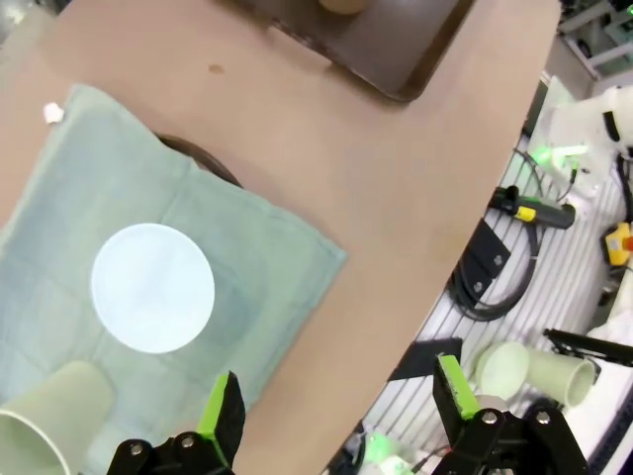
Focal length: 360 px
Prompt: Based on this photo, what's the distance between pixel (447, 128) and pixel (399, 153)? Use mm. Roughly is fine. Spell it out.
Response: seventy-nine millimetres

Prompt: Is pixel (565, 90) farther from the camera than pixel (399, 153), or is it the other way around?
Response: pixel (565, 90)

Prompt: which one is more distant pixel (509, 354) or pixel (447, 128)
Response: pixel (509, 354)

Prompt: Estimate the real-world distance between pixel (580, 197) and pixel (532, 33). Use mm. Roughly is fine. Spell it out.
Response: three hundred sixty-seven millimetres

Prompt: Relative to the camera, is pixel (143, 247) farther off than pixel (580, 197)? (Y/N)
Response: N

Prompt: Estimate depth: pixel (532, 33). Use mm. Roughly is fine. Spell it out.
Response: four hundred forty-five millimetres

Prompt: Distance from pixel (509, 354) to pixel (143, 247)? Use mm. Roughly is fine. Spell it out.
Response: five hundred ninety millimetres

